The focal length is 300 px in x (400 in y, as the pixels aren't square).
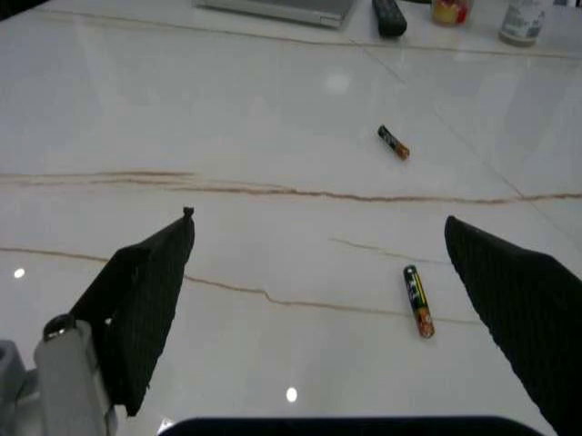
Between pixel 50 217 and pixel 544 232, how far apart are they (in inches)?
18.50

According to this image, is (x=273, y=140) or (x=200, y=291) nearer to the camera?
(x=200, y=291)

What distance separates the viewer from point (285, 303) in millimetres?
232

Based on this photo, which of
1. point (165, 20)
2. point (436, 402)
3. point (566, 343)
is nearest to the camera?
point (566, 343)

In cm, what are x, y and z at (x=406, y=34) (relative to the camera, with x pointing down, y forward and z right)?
(-23.9, 50.7, 20.4)

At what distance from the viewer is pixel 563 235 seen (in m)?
0.260

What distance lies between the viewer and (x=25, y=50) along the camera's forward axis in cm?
50.0

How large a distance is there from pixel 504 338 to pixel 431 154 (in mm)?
268

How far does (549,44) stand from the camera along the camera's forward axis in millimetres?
475

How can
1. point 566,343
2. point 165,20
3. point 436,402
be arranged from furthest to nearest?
point 165,20 > point 436,402 > point 566,343

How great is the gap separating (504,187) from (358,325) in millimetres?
201

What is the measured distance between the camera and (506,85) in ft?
1.331

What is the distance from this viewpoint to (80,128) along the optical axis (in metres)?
0.373

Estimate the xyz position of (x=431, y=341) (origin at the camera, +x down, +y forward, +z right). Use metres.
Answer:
(0.067, 0.211, 0.104)

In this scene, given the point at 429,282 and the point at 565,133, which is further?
the point at 565,133

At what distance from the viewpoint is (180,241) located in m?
0.102

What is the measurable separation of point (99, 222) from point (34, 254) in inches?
2.22

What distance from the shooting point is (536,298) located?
0.076 m

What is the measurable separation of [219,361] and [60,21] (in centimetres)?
64.5

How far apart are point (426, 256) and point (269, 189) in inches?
6.05

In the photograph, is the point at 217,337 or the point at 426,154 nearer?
the point at 217,337

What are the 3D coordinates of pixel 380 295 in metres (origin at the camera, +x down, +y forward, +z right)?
(0.046, 0.233, 0.073)

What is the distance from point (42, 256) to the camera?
26.5 centimetres
